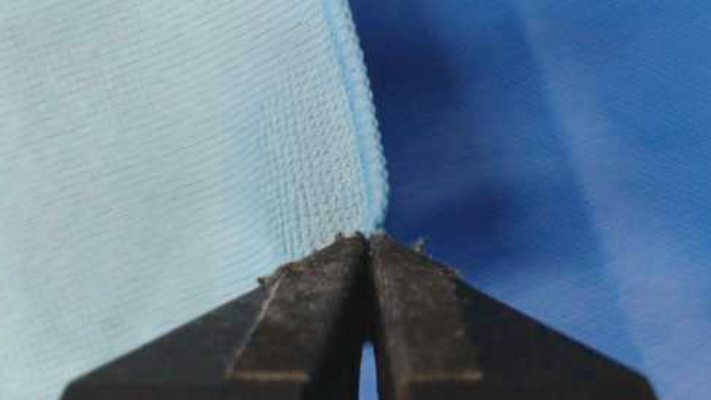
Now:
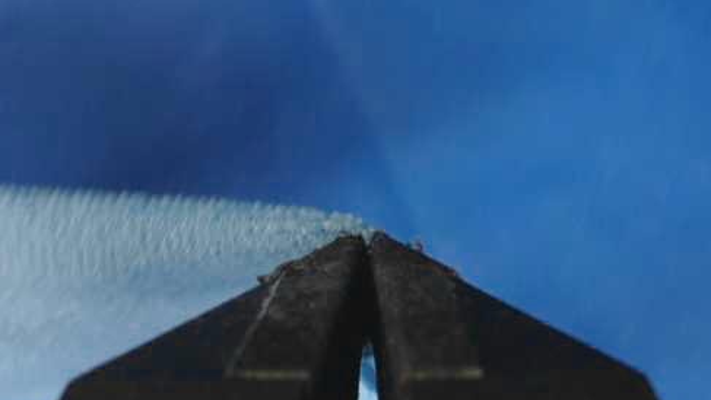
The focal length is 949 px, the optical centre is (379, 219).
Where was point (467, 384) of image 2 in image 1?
on the gripper
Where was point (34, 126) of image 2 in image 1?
out of view
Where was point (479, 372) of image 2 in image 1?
on the gripper
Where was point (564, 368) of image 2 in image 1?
on the gripper
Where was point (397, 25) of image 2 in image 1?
out of view
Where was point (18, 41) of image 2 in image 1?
out of view
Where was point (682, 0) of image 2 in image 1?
out of view
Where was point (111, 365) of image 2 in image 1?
on the gripper
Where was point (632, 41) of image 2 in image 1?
out of view
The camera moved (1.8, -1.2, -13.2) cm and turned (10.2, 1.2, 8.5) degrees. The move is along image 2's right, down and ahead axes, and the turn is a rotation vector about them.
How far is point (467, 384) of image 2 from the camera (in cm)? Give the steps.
In image 1: it moves with the camera, so can't triangulate
Depth: about 8.8 cm
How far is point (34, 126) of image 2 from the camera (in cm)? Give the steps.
In image 1: out of view, so can't triangulate
Depth: about 33.9 cm
